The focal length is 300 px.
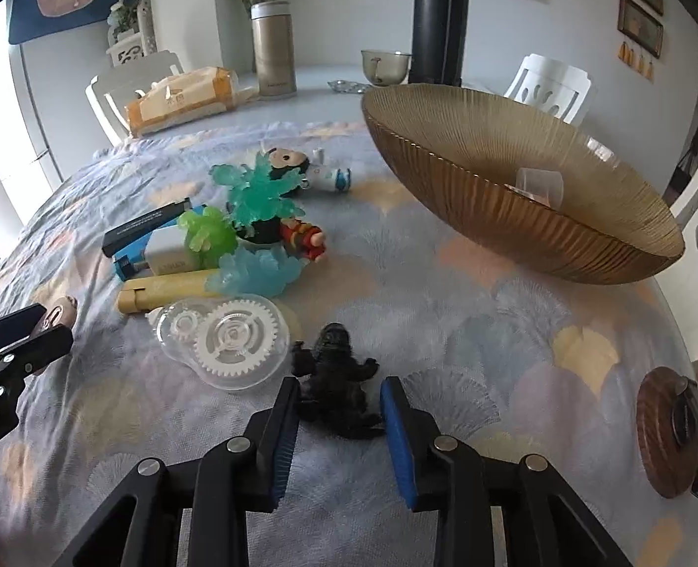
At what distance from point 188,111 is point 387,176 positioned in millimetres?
385

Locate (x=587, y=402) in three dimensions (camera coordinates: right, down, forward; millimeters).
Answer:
(127, 59, 115)

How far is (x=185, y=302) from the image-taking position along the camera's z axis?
14.2cm

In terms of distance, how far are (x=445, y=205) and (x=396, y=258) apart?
0.049m

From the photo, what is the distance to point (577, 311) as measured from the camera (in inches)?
6.11

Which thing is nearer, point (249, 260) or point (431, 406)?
point (431, 406)

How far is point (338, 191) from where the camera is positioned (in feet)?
0.754

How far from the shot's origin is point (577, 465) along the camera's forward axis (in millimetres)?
94

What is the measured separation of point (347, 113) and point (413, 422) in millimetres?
416

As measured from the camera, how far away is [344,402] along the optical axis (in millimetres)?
111

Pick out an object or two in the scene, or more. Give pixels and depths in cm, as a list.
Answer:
- amber bowl [507,195]: 10.5 cm

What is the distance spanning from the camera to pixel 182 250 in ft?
0.504

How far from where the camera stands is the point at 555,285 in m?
0.169

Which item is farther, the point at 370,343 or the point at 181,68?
the point at 181,68

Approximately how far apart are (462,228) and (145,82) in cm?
88.4

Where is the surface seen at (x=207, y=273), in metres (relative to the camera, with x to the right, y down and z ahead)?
(-0.077, -0.006, 0.155)

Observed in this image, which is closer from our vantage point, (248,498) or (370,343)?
(248,498)

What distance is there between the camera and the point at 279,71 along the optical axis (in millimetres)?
432
